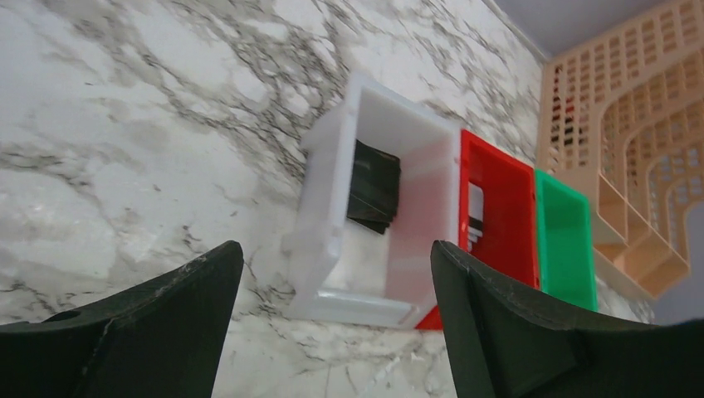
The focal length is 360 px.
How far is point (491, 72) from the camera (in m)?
0.53
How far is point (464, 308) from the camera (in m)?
0.11
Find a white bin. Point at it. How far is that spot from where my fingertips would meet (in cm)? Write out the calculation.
Where the fingertips would meet: at (337, 248), depth ≈ 14.9 cm
White bin: at (360, 278), depth ≈ 32.9 cm
Forward = object depth - fingertip depth = 32.9 - 14.9 = 18.0 cm
Right of the fingertips ≈ 1.2 cm
Down from the fingertips ≈ 5.0 cm
Total distance = √(forward² + right² + down²) = √(18.0² + 1.2² + 5.0²) = 18.7 cm
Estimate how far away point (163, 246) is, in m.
0.24
